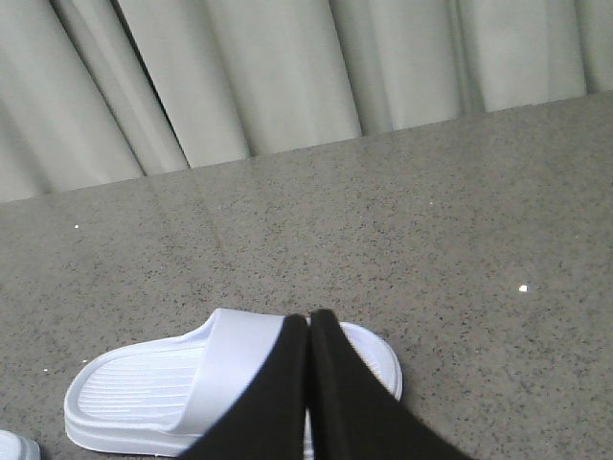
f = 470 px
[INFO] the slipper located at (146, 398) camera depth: 332 mm.
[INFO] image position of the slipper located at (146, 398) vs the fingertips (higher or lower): Lower.
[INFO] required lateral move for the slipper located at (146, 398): Left.
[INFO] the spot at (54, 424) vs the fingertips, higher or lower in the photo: Lower.
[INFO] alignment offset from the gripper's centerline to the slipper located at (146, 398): Left by 114 mm and down by 163 mm.
